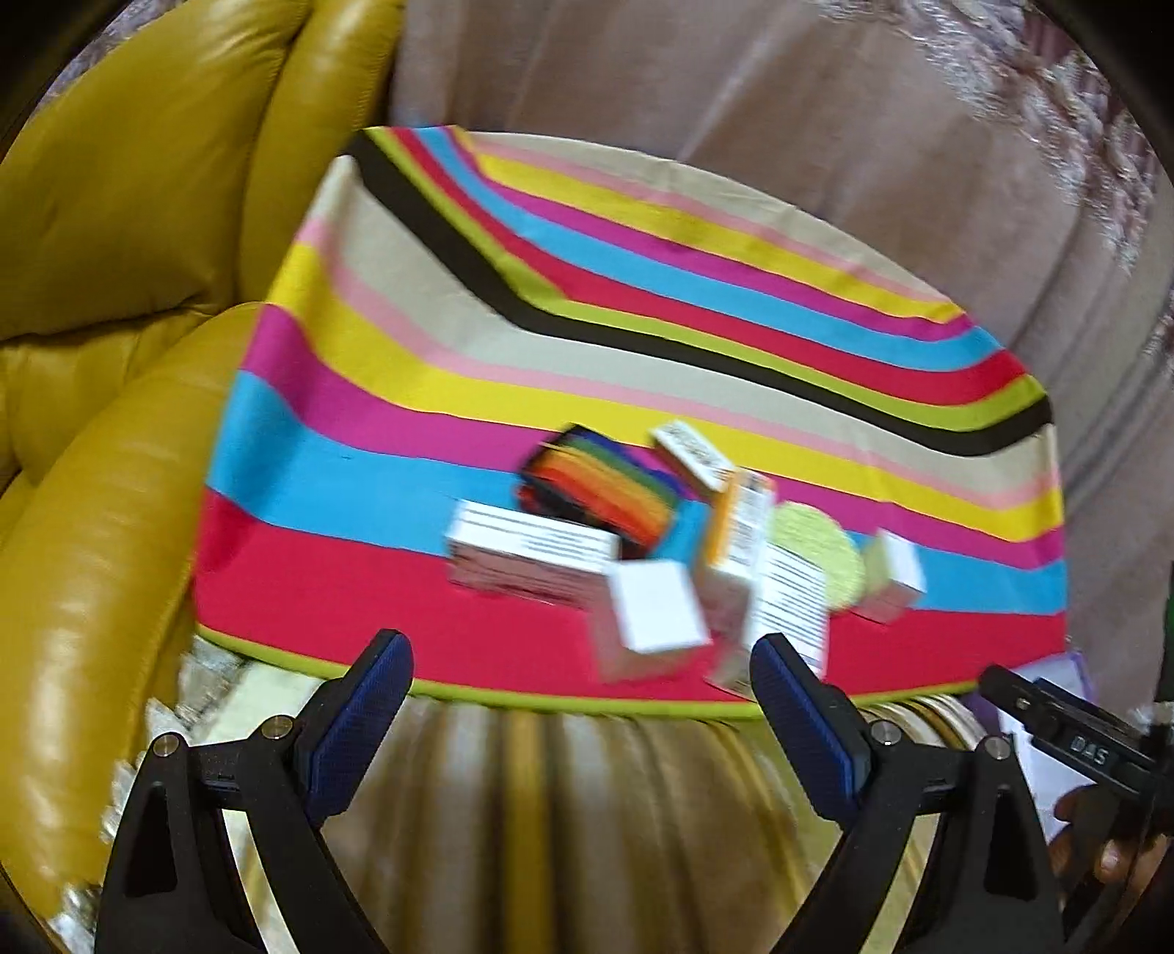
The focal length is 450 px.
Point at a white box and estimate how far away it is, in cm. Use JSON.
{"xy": [503, 551], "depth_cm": 19.2}
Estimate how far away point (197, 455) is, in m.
0.20
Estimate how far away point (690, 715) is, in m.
0.19
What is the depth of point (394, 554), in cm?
21.5
